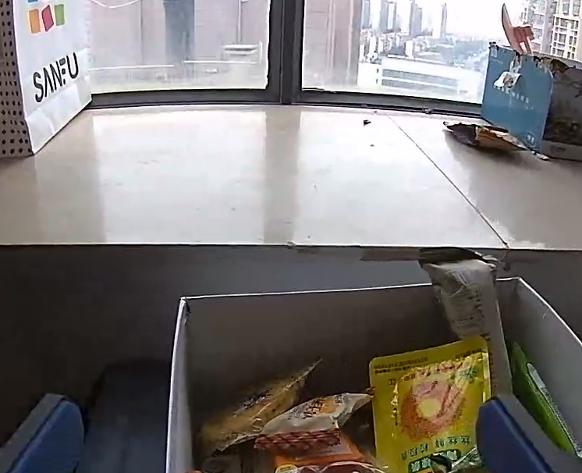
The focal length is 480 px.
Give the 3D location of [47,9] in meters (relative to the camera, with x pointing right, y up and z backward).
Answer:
(-0.382, 0.365, -0.630)

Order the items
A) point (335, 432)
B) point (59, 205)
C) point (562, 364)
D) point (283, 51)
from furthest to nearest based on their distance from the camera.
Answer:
1. point (283, 51)
2. point (59, 205)
3. point (562, 364)
4. point (335, 432)

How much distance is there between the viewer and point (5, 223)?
0.420m

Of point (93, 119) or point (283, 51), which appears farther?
point (283, 51)

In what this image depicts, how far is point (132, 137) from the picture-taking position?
2.211ft

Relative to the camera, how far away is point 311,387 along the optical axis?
0.390 meters

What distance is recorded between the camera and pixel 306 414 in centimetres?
30.3

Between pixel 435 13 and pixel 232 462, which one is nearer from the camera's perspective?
pixel 232 462

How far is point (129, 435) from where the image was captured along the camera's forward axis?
366 mm

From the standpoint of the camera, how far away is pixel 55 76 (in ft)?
2.242

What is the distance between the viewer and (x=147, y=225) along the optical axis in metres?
0.420

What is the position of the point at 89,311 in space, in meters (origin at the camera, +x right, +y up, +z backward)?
(-0.187, -0.068, -0.413)

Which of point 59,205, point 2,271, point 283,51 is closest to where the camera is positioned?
point 2,271

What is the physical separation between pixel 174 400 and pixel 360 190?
0.330m

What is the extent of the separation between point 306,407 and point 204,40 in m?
0.764

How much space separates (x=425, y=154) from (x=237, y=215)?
0.326 meters

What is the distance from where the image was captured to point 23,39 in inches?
21.81

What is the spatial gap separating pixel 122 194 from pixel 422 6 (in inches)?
27.75

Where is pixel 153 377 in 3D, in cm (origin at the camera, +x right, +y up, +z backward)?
(-13.1, -13.3, -43.0)

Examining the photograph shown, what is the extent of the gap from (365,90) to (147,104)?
429 mm

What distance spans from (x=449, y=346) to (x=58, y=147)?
22.98 inches

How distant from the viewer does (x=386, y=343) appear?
383 mm

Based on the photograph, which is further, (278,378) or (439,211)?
(439,211)
